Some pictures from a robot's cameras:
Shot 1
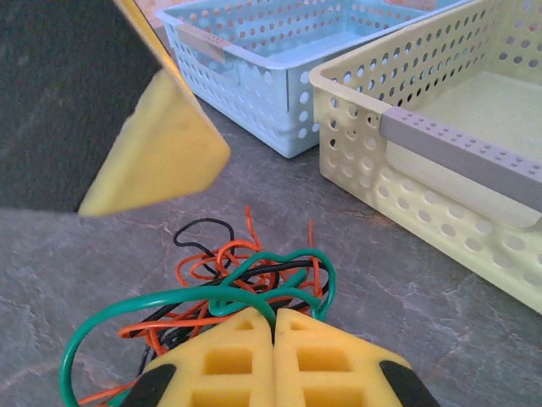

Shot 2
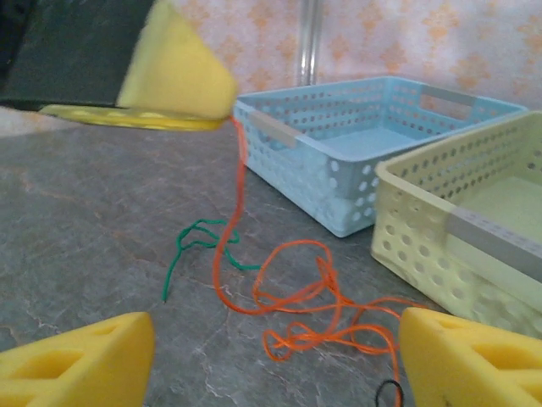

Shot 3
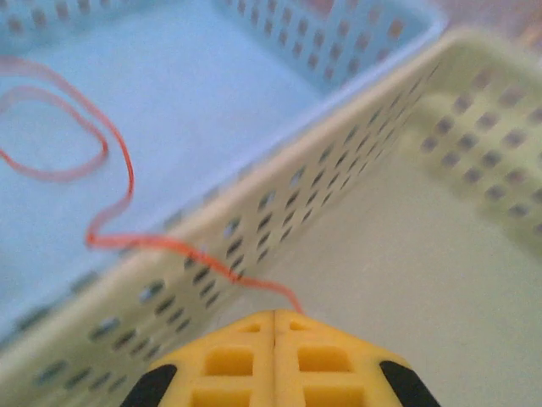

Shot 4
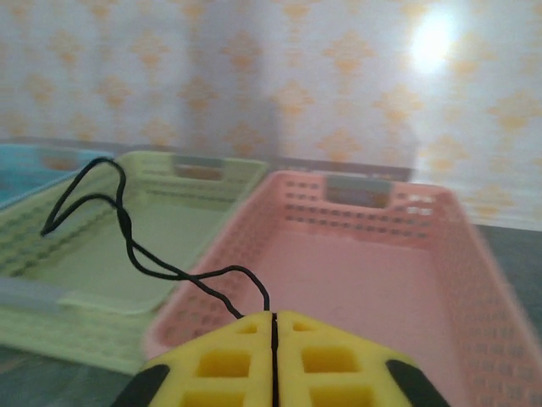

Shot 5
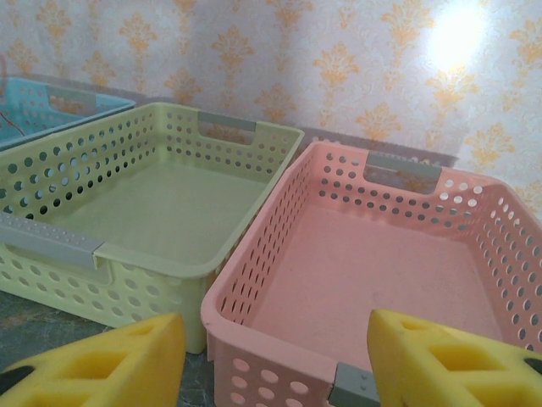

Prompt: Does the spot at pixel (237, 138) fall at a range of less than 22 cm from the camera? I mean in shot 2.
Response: No.

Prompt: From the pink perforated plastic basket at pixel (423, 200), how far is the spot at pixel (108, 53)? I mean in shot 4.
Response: roughly 49.0 cm

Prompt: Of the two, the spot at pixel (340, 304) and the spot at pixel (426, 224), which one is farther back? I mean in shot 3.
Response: The spot at pixel (426, 224), I'd say.

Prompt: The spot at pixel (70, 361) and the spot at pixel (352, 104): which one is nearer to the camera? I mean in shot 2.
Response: The spot at pixel (70, 361) is nearer the lens.

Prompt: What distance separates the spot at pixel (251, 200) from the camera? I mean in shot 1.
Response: Around 24.7 cm.

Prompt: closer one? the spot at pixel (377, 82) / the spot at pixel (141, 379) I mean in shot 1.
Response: That would be the spot at pixel (141, 379).

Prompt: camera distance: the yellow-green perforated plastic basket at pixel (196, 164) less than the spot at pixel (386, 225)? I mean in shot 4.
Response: No.

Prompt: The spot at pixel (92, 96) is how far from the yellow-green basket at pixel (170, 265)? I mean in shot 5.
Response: That's roughly 37.2 cm.

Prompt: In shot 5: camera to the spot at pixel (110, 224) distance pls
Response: 32.8 cm or so.

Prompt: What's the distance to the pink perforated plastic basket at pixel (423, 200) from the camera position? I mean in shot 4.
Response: It's 38.0 cm away.

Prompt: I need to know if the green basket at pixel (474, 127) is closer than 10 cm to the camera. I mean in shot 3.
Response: No.

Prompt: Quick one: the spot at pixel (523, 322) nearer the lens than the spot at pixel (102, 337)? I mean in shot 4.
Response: Yes.

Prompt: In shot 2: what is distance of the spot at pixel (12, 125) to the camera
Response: It's roughly 51.5 cm from the lens.

